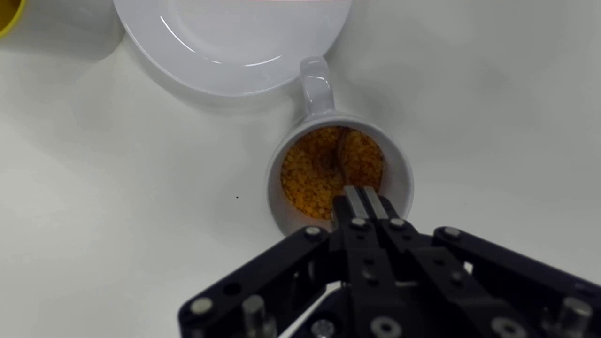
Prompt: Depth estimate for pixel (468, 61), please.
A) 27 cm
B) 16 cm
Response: A

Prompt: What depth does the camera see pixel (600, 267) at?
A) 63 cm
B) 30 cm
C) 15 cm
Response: B

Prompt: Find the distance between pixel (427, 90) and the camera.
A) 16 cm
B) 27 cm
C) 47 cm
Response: B

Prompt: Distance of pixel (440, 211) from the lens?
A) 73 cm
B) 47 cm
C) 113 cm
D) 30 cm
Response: D

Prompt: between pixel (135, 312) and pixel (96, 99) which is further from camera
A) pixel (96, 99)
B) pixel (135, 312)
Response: B

